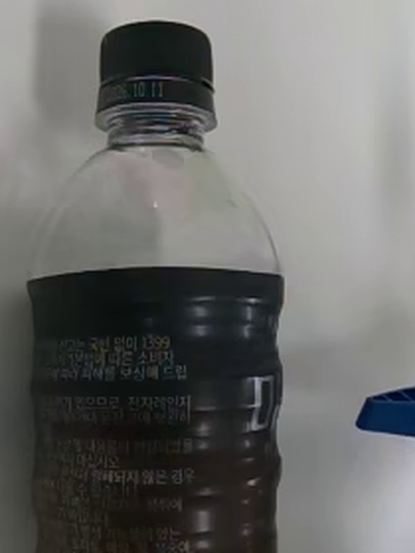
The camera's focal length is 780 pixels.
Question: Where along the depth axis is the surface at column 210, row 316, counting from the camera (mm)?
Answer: 183

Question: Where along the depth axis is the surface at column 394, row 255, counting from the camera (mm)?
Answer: 386

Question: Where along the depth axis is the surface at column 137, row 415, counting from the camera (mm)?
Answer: 180

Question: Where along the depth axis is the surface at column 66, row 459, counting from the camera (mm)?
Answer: 187

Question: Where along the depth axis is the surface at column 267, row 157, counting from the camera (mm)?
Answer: 311

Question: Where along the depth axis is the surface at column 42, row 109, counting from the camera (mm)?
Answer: 231

